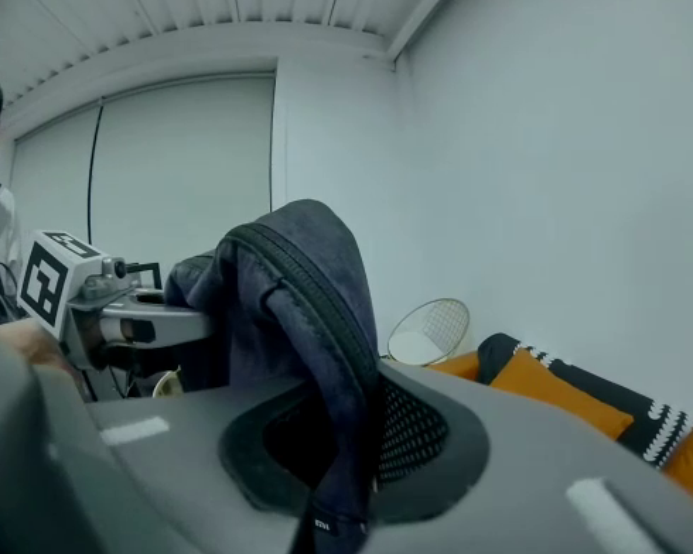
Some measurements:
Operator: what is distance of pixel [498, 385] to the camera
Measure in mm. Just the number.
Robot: 751
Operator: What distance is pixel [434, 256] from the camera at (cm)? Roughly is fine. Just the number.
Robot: 150
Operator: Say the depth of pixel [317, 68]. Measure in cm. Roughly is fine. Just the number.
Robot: 139
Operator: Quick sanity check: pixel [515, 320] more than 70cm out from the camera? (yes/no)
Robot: yes
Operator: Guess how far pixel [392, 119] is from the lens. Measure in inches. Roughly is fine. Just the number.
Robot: 62
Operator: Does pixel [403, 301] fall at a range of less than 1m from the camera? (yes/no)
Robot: no
